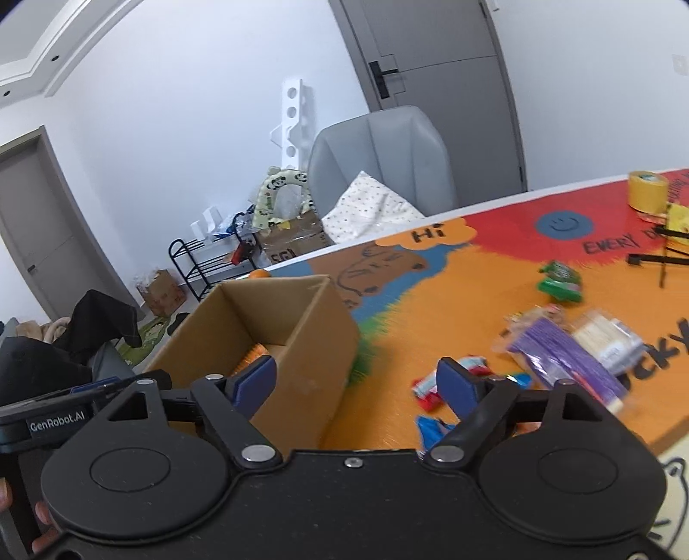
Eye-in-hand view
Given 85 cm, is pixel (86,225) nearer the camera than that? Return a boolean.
False
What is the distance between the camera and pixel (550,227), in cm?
41.3 cm.
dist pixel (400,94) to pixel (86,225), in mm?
2601 mm.
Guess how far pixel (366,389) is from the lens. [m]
0.305 m.
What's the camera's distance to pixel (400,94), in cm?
162.2 cm.
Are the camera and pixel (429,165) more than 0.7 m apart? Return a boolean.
True
